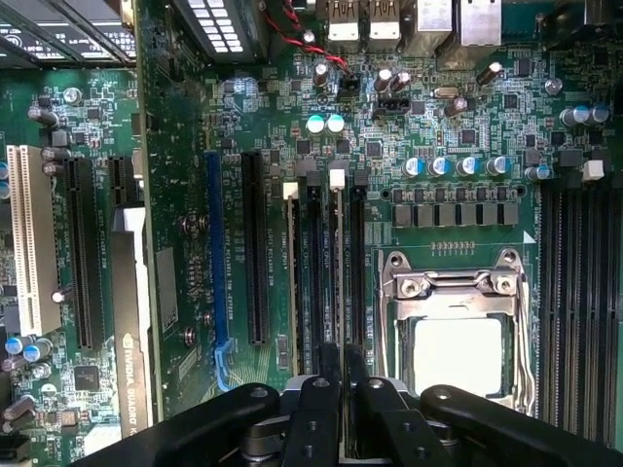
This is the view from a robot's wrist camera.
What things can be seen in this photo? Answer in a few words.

Circuit boards, processor, slots, Nvidia Quadro card, black gripper

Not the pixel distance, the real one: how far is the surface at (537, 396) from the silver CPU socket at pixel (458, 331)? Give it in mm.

57

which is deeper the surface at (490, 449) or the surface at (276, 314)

surface at (276, 314)

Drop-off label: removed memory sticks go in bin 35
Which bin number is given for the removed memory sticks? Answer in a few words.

Bin 35

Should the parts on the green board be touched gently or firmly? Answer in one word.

Gently

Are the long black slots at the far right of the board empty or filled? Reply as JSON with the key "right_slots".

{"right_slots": "empty"}

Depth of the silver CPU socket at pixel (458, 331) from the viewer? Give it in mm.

183

